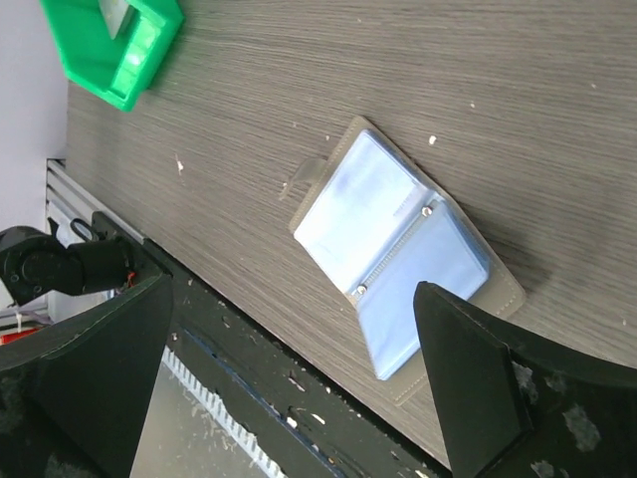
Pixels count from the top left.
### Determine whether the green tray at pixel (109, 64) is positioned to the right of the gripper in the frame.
No

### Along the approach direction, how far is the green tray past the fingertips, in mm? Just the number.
355

